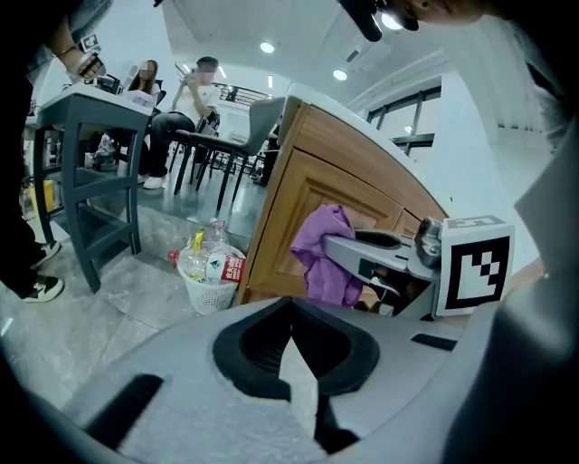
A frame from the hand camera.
the depth at the cabinet door seen at (312,195)?
Answer:
0.231 m.
Which is the more faraway one, the white waste basket seen at (210,276) or the cloth seen at (329,282)?
Answer:
The white waste basket.
From where this photo was taken, how far away is the spot at (302,218)?
Answer:
0.245 m.
how far away is the spot at (209,290) from the camera in this shot
Answer:
0.416 m.
Find the distance between the spot at (314,129) and the camera.
Answer:
0.180 m.
